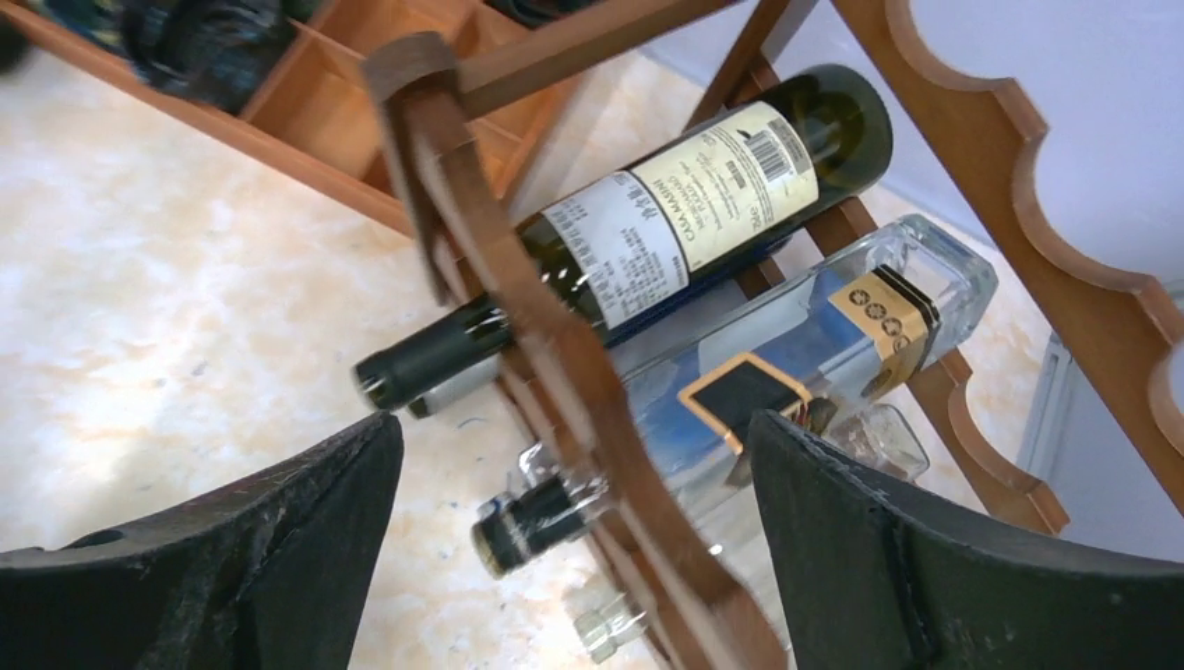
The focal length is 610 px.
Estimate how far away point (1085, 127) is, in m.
0.427
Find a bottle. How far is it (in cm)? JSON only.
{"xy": [663, 226], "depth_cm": 28.1}
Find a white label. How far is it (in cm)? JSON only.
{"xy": [615, 231], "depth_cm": 27.8}
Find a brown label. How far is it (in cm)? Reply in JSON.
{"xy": [890, 310], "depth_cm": 28.4}
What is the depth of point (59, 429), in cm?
38.8
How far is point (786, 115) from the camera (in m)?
0.297
